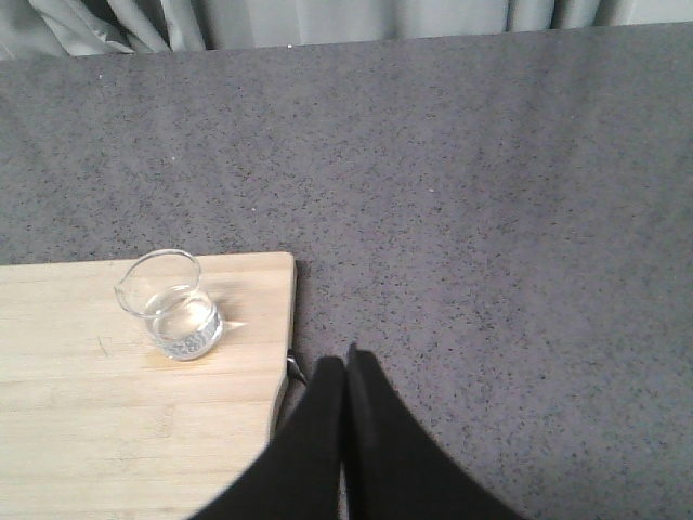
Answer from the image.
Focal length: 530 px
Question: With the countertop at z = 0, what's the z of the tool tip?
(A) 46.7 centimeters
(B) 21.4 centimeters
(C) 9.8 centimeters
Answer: B

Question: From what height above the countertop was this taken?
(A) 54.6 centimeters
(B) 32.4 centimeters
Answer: B

